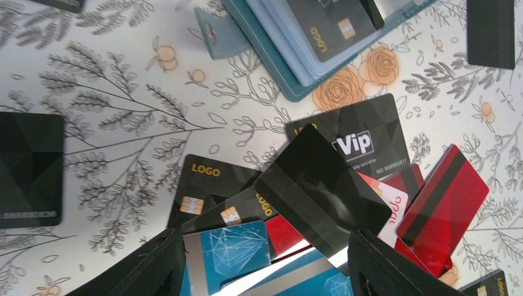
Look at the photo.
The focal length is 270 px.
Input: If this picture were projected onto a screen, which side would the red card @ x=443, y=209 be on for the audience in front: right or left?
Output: right
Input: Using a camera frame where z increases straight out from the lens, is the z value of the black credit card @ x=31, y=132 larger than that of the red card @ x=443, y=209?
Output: no
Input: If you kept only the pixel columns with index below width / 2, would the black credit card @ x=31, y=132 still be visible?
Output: yes
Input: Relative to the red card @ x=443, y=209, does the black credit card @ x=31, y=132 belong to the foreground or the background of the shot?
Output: the foreground
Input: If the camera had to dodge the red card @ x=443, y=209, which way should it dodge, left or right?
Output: left
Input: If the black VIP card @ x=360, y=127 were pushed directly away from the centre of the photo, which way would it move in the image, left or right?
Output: right
